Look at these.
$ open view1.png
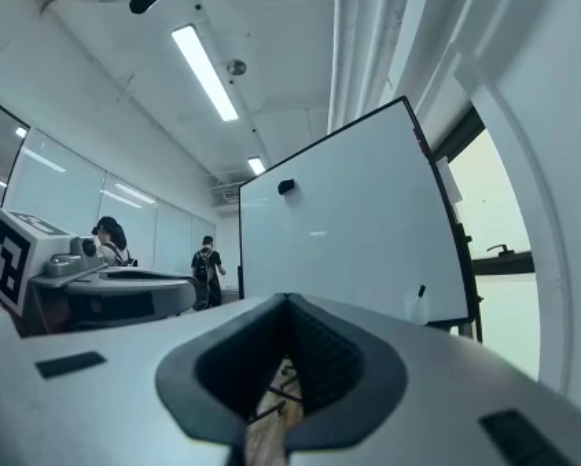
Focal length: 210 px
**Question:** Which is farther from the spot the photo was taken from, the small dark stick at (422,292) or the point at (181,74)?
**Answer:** The point at (181,74).

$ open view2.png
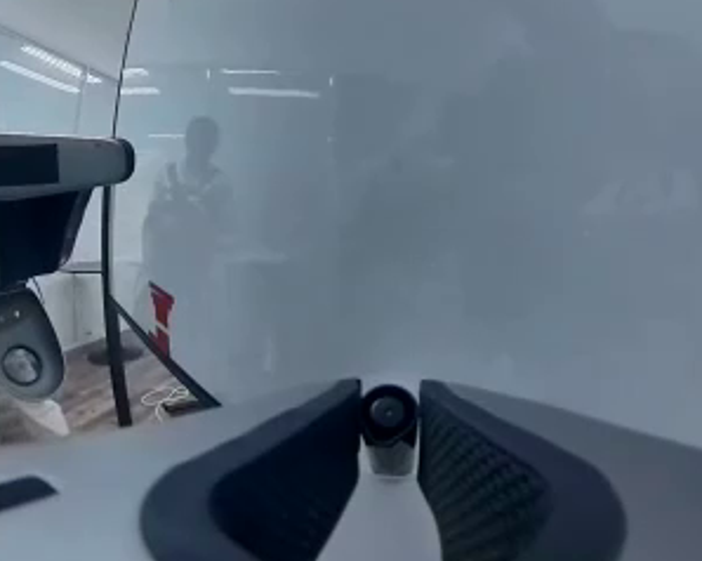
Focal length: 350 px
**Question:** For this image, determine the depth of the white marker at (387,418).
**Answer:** 0.11 m.

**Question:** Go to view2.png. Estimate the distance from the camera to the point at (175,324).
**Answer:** 0.46 m.

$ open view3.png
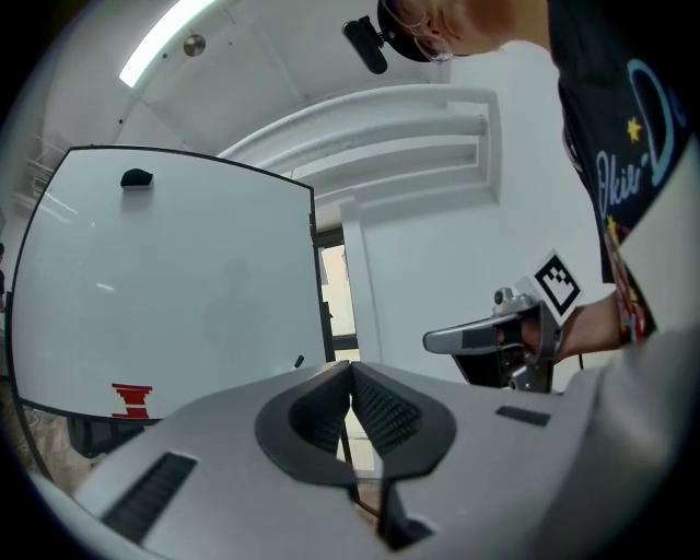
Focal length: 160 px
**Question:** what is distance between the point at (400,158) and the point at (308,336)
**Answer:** 1.24 m.

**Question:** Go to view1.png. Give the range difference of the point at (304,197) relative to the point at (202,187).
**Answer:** -3.31 m.

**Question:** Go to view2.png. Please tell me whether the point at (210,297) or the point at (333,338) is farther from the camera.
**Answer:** The point at (210,297).

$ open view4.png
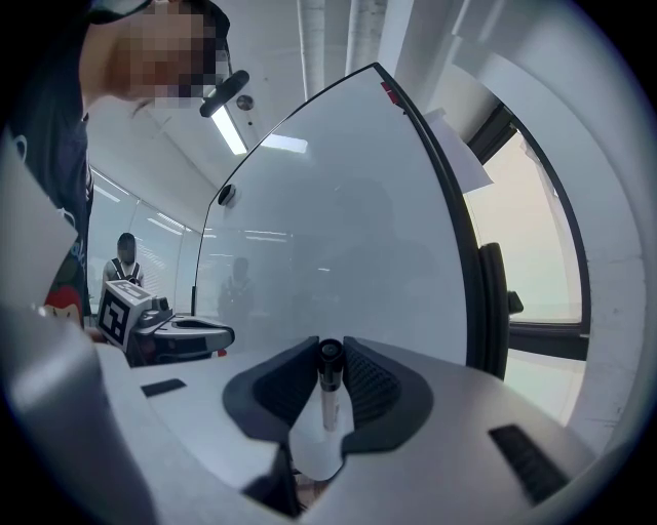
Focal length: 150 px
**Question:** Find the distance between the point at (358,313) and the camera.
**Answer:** 0.19 m.

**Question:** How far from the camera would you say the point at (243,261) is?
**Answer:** 0.40 m.

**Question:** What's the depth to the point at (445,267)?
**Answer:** 0.14 m.

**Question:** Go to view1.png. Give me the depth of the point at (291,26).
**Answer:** 1.51 m.

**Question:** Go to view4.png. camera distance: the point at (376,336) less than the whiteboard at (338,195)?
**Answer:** Yes.

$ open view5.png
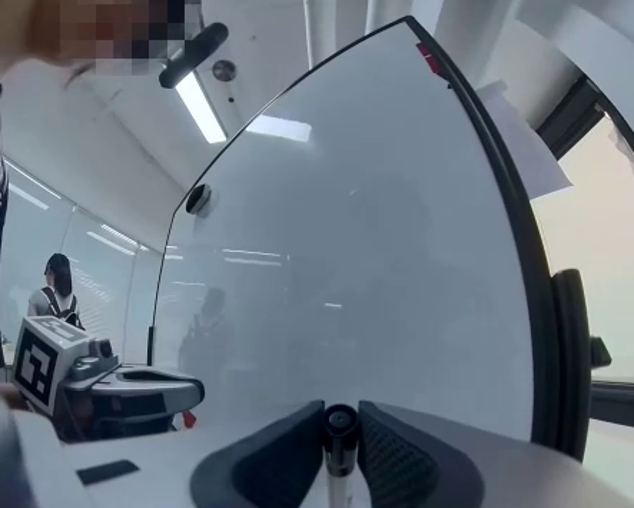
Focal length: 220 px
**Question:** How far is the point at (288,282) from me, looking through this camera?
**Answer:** 0.28 m.

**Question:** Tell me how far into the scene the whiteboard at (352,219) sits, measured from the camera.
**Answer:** 0.24 m.

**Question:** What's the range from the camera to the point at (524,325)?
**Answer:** 0.11 m.

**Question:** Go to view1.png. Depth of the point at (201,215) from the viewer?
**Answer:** 4.38 m.

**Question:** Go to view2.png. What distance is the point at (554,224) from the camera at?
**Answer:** 0.12 m.

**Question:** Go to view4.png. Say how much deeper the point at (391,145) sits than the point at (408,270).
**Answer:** 0.03 m.

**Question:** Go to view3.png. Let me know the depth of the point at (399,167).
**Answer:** 1.04 m.

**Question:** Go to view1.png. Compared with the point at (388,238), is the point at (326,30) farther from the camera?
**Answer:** Yes.

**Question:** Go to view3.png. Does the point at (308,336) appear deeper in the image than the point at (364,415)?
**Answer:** Yes.

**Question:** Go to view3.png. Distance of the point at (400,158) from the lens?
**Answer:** 0.97 m.

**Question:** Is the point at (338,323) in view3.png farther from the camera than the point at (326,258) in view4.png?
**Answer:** Yes.

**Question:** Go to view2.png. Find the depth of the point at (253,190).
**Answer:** 0.29 m.

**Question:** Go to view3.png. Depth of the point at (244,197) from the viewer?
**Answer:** 0.54 m.

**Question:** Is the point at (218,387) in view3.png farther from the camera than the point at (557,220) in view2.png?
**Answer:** Yes.

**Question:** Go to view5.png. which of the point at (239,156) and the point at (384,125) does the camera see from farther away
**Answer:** The point at (239,156).

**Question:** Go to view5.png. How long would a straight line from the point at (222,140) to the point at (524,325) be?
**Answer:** 2.45 m.

